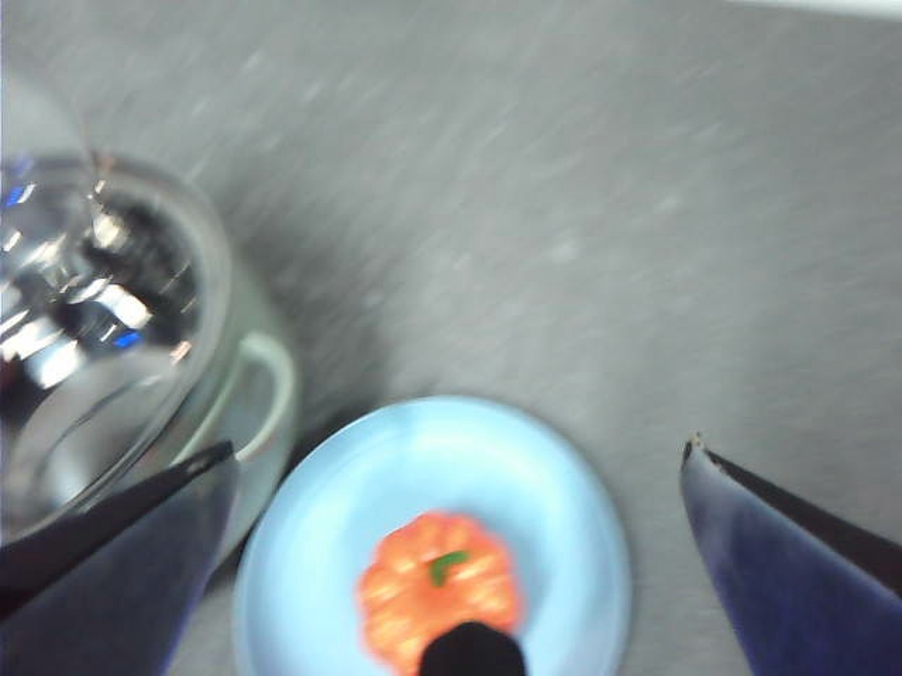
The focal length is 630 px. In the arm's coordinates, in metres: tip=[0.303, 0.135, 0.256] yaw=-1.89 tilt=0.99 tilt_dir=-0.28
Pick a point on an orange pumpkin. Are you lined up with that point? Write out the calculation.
Orange pumpkin: at (440, 573)
Going straight down, the gripper lands at: (480, 654)
Error right in the picture ≈ -0.017 m
Error up in the picture ≈ 0.024 m
Picture right, in the arm's axes = (cos(yaw), sin(yaw)) = (cos(-1.89), sin(-1.89)) = (-0.314, -0.949)
Picture up, in the arm's axes = (-sin(yaw), cos(yaw)) = (0.949, -0.314)
Move = error right × picture right + error up × picture up = -0.017 × (-0.314, -0.949) + 0.024 × (0.949, -0.314) = (0.028, 0.009) m
New position = tip + move = (0.303, 0.135) + (0.028, 0.009) = (0.331, 0.144) m
Length of the move = √(0.028² + 0.009²) = 0.029 m
Lined up (within 0.02 m)? 0.029 ≥ 0.02, so no
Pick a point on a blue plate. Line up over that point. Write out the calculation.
Blue plate: at (477, 458)
Going straight down, the gripper lands at: (480, 654)
Error right in the picture ≈ -0.001 m
Error up in the picture ≈ 0.105 m
Picture right, in the arm's axes = (cos(yaw), sin(yaw)) = (cos(-1.89), sin(-1.89)) = (-0.314, -0.949)
Picture up, in the arm's axes = (-sin(yaw), cos(yaw)) = (0.949, -0.314)
Move = error right × picture right + error up × picture up = -0.001 × (-0.314, -0.949) + 0.105 × (0.949, -0.314) = (0.100, -0.032) m
New position = tip + move = (0.303, 0.135) + (0.100, -0.032) = (0.403, 0.103) m
Length of the move = √(0.100² + (-0.032)²) = 0.105 m
Lined up before moving (within 0.02 m)? 0.105 ≥ 0.02, so no
